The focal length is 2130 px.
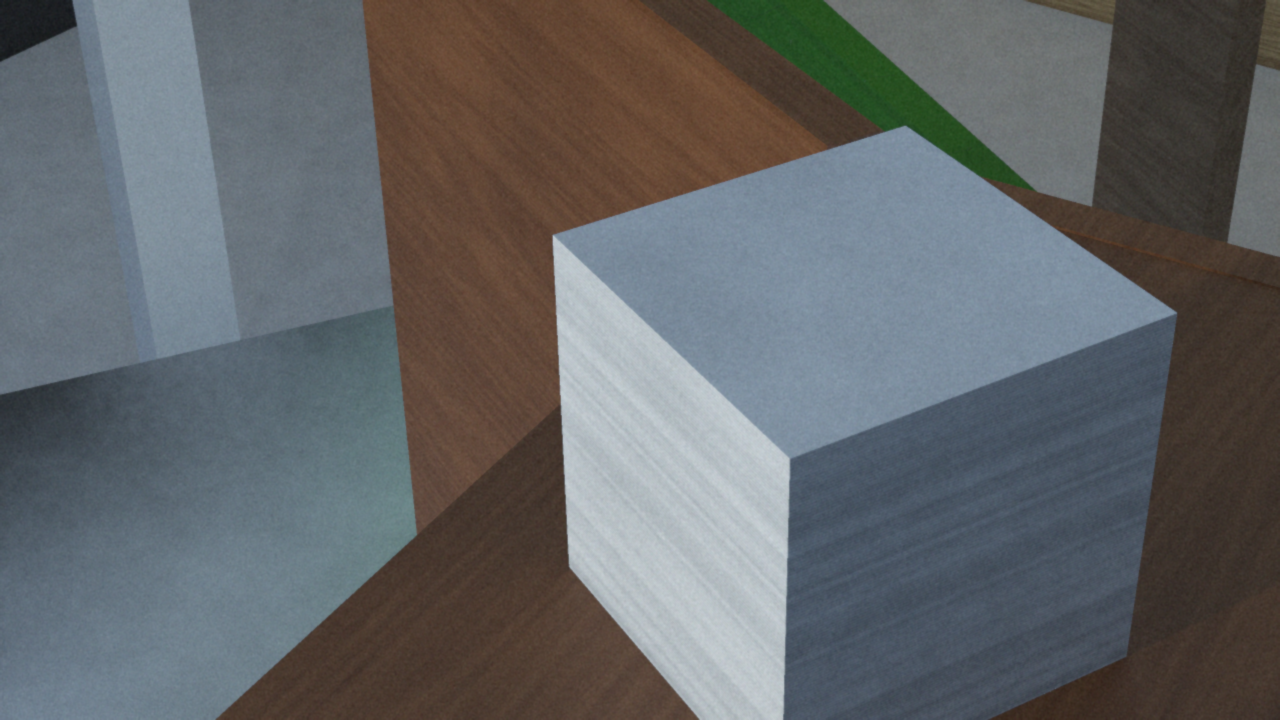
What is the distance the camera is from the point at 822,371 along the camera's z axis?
23.5 centimetres

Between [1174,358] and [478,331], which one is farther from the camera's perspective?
[478,331]

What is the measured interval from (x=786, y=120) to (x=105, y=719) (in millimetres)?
648

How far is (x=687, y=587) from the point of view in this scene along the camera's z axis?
0.842ft

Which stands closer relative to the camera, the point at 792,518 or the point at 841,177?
the point at 792,518

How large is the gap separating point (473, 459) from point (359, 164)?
2.403 metres

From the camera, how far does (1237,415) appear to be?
316mm

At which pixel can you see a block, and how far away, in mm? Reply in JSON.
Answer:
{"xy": [857, 439], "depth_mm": 226}

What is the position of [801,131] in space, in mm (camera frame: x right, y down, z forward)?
(30, -42, 392)

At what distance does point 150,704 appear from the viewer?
3.140 feet

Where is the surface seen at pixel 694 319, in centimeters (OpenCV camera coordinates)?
(0.6, -0.5, 24.4)

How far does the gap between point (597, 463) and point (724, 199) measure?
37 mm

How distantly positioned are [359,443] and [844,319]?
890 mm

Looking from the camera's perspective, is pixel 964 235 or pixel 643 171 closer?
pixel 964 235

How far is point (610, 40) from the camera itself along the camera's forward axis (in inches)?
17.88

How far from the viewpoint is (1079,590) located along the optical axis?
0.856 ft

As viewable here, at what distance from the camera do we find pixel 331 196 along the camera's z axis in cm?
291.1

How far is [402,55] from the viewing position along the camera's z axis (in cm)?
57.7
